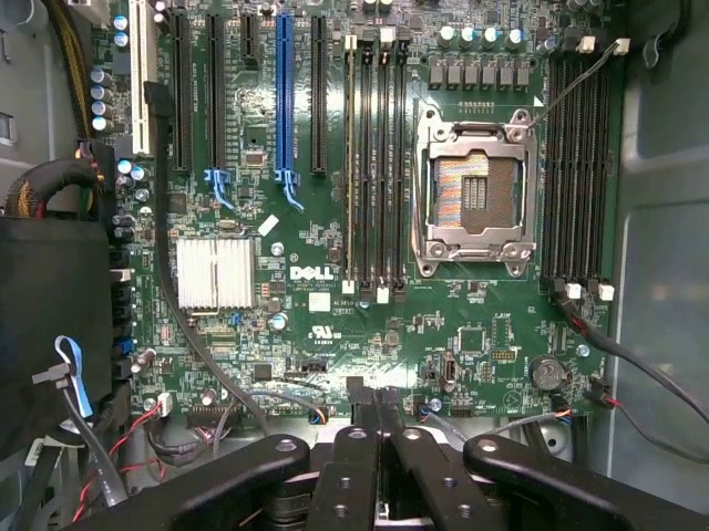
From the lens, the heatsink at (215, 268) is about 26.2 cm away.
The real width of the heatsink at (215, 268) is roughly 4.5 cm.
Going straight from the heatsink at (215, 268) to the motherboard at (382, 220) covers 10.5 cm.
